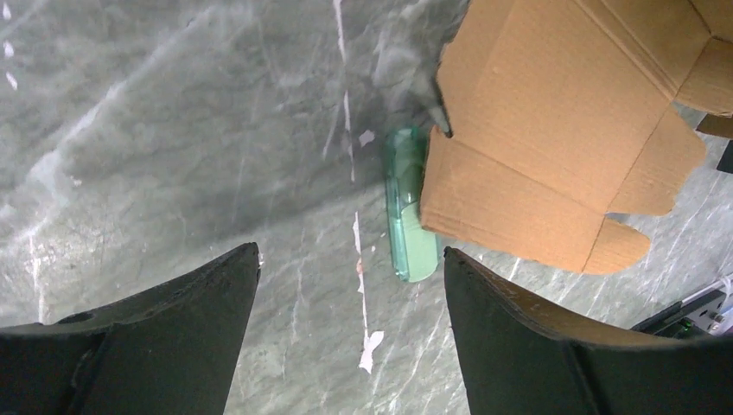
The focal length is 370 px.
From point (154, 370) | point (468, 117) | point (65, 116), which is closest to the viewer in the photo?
point (154, 370)

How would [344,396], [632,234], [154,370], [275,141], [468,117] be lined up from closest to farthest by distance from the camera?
[154,370] < [275,141] < [468,117] < [344,396] < [632,234]

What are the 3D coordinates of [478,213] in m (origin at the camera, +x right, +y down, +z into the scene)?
(0.067, 0.002, 0.220)

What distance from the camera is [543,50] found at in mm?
199

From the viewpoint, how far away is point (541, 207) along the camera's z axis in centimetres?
24.8

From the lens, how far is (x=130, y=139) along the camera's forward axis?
0.440 ft

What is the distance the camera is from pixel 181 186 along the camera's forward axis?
5.82 inches

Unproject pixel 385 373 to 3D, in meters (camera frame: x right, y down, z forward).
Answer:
(0.013, 0.107, 0.245)

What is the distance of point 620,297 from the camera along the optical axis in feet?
1.160

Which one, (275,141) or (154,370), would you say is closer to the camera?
(154,370)

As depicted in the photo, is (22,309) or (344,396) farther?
(344,396)

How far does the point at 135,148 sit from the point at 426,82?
0.127 metres

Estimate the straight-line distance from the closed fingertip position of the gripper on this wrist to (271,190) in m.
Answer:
0.046

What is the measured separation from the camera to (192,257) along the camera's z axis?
160 millimetres

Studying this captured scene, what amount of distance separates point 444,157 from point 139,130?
0.134m

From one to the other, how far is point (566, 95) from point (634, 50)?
58 mm

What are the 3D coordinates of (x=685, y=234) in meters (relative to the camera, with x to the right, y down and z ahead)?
(0.312, 0.024, 0.360)

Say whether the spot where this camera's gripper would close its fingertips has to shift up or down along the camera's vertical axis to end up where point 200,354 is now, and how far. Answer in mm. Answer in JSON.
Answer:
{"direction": "down", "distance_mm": 21}

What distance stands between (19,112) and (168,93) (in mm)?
44

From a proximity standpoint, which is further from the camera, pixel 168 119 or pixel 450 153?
pixel 450 153

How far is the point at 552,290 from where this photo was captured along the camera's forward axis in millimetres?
295

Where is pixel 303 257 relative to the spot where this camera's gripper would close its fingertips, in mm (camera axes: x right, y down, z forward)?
(-24, 6, 35)

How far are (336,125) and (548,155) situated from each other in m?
0.143

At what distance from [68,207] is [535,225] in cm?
25.3

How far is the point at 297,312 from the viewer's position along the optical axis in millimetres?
196

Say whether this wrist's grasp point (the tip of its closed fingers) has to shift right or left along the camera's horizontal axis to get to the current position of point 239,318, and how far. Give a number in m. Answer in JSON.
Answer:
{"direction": "left", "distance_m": 0.037}

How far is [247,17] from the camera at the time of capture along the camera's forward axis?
5.34 inches
